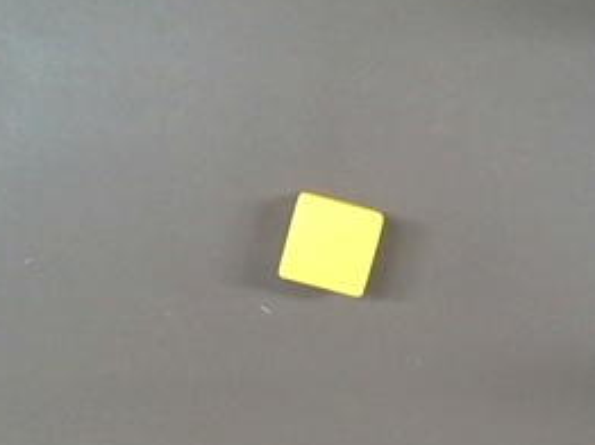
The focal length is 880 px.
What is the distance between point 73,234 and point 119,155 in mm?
57

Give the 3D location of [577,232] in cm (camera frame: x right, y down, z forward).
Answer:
(17.4, 0.7, 53.8)

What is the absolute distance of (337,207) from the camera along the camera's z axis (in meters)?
0.495

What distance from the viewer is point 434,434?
549mm

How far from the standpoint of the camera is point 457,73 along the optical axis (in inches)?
21.13

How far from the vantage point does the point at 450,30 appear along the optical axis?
0.536 meters

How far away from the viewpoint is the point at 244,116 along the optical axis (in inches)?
21.41

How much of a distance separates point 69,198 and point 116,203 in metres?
0.029

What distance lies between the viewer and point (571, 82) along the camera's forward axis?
1.752ft

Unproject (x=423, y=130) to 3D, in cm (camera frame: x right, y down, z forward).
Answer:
(7.7, -5.5, 53.9)

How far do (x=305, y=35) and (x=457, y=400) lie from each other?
0.244 metres

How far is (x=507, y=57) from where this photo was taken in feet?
1.755

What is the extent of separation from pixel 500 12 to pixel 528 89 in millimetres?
48

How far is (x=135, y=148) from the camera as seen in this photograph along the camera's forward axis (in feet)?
1.797

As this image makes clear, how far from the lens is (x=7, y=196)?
553 millimetres

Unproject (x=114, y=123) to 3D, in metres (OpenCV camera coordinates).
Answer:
(-0.110, -0.058, 0.548)

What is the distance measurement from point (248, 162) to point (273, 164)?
1.5cm

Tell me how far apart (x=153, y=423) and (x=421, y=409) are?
171 millimetres
